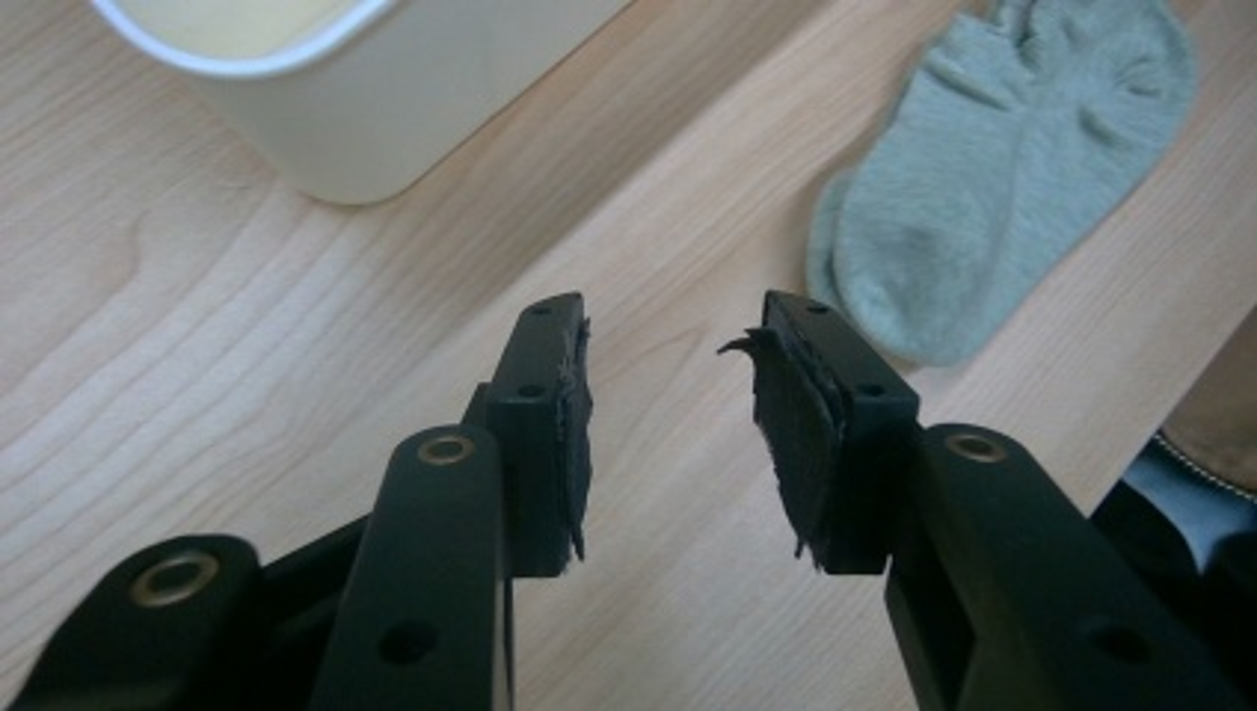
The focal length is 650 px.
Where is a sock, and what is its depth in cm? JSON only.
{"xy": [1009, 179], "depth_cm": 20.1}
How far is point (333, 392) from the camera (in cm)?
17.7
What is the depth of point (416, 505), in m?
0.064
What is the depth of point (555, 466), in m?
0.080
